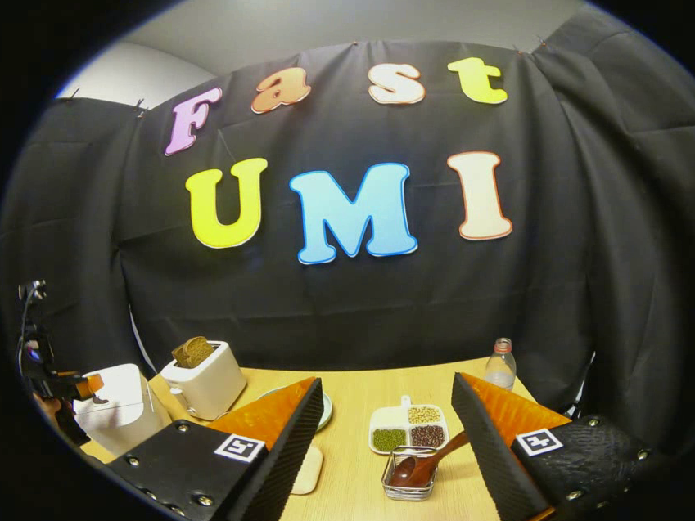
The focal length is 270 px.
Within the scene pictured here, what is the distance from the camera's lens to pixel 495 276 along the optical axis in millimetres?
689

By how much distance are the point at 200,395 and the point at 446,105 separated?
3.771ft

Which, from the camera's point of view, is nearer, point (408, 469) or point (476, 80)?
point (408, 469)

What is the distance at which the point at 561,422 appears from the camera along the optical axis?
59 millimetres

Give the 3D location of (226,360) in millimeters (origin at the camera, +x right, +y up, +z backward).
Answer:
(-331, -292, -604)

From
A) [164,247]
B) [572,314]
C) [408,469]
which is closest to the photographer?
[408,469]

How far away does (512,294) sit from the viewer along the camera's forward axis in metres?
0.676

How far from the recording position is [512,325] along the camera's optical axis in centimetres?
68.3

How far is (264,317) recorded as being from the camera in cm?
82.4

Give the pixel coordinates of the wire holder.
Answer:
(408, 487)

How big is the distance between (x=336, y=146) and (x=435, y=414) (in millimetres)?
843

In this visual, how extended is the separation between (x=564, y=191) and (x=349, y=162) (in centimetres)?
68.0

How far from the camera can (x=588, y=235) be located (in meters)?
0.551

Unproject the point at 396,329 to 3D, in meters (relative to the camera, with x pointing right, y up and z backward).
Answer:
(0.146, -0.237, -0.768)

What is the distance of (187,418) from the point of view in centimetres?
48.2

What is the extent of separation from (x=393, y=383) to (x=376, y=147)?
29.81 inches

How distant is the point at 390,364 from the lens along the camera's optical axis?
781mm

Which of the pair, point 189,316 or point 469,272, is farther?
point 189,316
